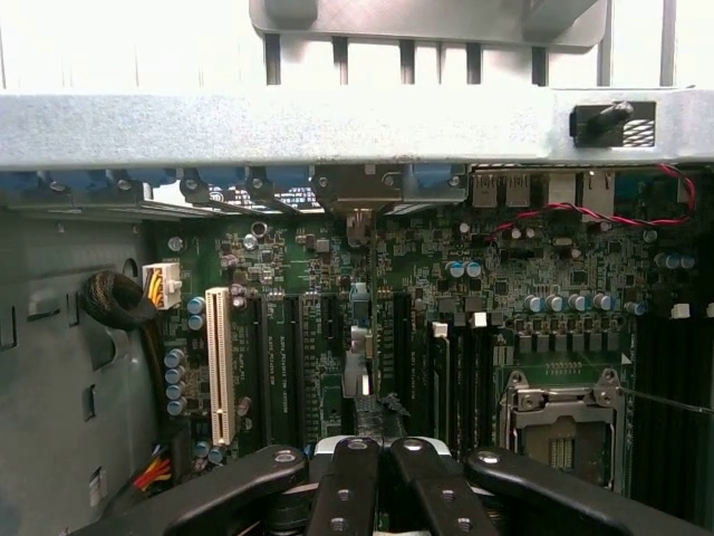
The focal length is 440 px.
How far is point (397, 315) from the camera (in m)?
0.246
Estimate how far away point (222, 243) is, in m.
0.243
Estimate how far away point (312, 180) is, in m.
0.136
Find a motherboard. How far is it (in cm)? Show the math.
Position in the image: (484, 312)
Opposite edges: (180, 300), (635, 332)
Span in the image = √((635 - 180)² + (332 - 300)²) = 456 px
Actual span ≈ 26.3 cm
Depth = focal length × actual span / span in the image = 440 × 26.3 / 456 = 25.4 cm
